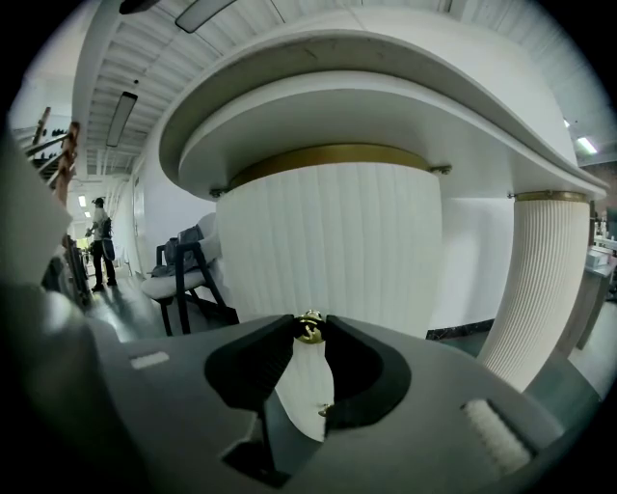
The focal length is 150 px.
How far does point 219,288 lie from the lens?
86.7cm

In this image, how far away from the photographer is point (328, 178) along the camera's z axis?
3.71 inches

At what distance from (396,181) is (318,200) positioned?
61 millimetres

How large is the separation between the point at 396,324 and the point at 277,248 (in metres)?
0.124

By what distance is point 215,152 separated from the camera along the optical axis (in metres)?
0.105

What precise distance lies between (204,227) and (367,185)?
1067 mm

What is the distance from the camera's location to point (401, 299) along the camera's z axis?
10.6cm

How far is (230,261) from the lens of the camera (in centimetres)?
13.1

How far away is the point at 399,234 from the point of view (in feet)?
0.324

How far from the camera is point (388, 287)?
10.4 cm

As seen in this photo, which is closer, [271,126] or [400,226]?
[271,126]

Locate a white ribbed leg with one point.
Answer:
(540, 281)

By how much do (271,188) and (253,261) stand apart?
6.1 cm

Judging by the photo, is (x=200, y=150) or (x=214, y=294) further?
(x=214, y=294)

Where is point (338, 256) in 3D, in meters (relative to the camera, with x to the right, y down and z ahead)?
(0.020, 0.008, 0.101)

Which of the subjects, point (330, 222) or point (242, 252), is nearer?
point (330, 222)

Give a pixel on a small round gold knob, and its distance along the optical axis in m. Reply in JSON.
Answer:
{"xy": [308, 329], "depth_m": 0.097}

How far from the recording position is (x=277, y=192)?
0.101m

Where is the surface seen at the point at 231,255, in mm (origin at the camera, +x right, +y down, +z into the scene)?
(-75, 10, 128)
